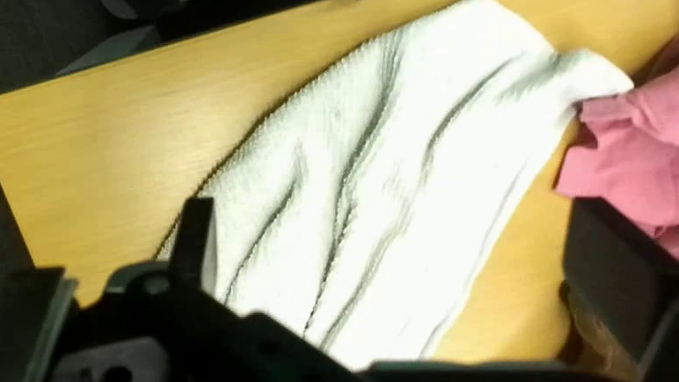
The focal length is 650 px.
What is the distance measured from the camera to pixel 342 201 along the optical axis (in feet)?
1.458

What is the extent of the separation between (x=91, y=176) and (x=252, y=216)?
112mm

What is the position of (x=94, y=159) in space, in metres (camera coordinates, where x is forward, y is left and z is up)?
(0.417, 0.163, 0.021)

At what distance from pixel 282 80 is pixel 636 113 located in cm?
23.2

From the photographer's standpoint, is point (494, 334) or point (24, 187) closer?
point (24, 187)

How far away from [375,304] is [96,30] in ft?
3.045

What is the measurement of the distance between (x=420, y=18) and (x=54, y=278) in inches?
13.98

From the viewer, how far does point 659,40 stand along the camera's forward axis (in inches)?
18.62

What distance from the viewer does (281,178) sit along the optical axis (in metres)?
0.438

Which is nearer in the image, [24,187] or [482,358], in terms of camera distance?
[24,187]

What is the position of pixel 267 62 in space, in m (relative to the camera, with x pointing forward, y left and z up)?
(0.422, 0.048, 0.086)

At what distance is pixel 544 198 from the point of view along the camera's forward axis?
1.617 ft

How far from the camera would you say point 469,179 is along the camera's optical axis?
0.465m

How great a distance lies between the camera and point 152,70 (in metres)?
0.408

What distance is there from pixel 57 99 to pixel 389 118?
0.216 m

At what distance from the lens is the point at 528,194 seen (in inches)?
19.26

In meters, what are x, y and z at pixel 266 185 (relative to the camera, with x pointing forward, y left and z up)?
(0.436, 0.050, 0.004)

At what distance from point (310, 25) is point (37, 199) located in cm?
21.6

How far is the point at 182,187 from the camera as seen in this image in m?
0.435

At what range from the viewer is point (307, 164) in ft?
1.437

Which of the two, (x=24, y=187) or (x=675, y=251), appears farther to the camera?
(x=675, y=251)
